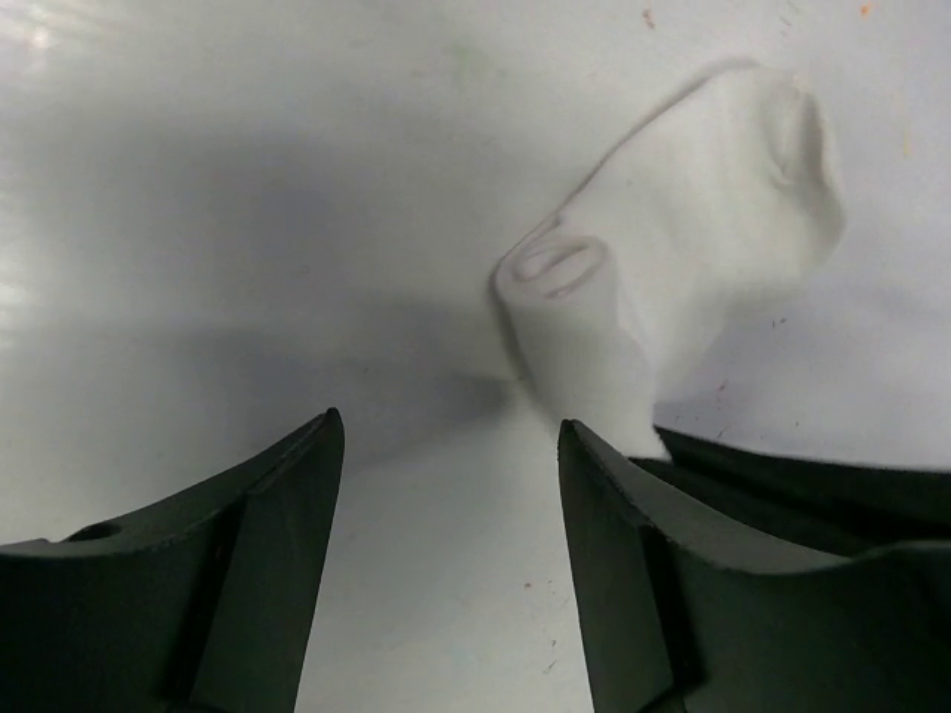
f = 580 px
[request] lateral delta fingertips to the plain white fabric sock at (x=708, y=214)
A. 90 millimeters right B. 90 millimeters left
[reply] A. 90 millimeters right
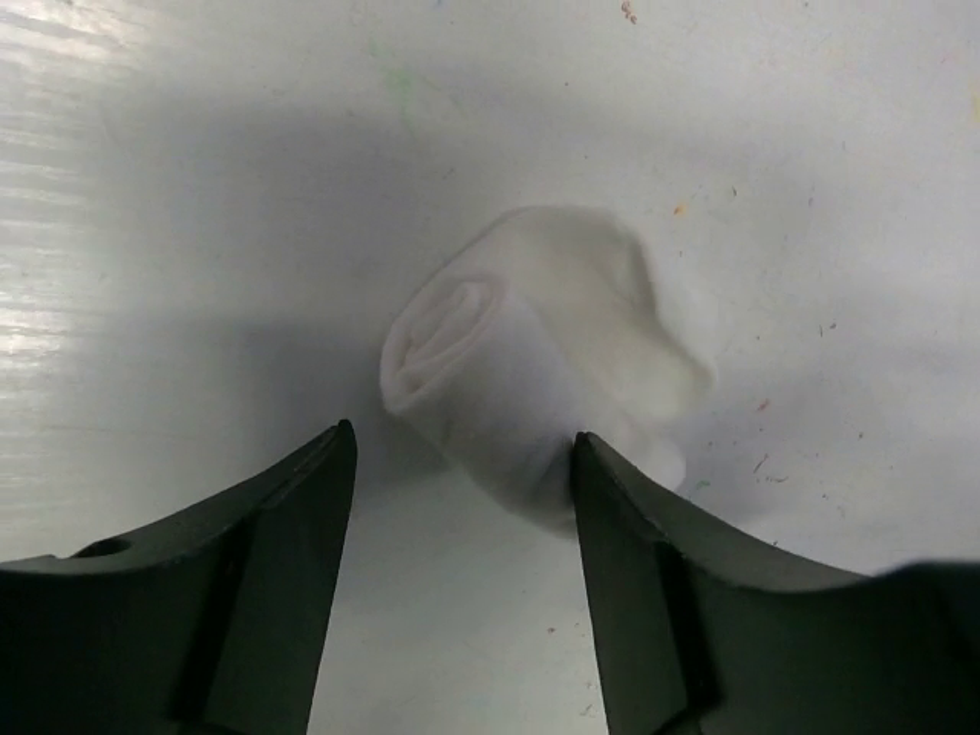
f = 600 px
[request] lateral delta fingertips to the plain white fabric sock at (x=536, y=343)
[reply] 18 millimeters right
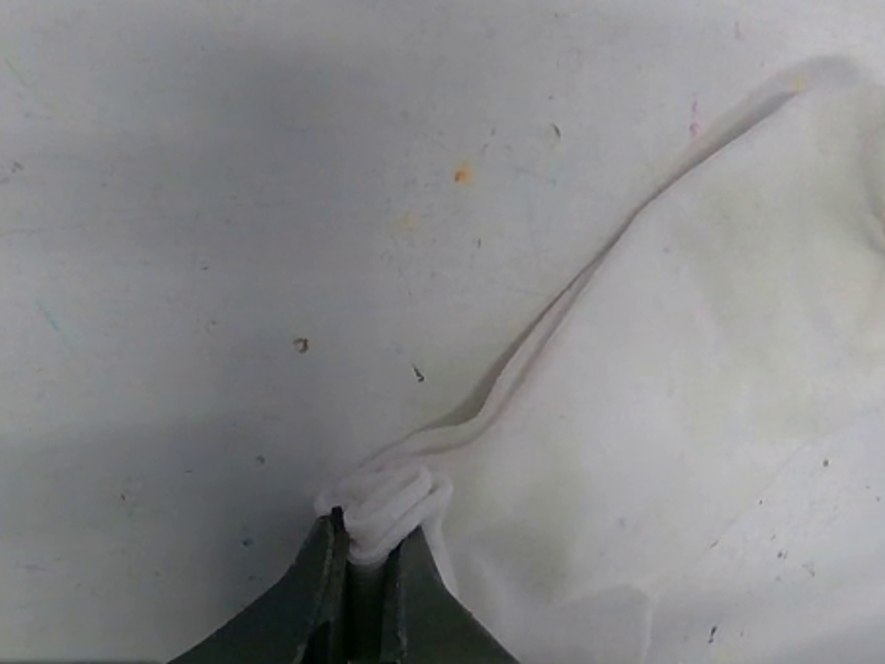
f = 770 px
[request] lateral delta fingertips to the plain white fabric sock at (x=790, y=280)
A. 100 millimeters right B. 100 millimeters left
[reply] A. 100 millimeters right
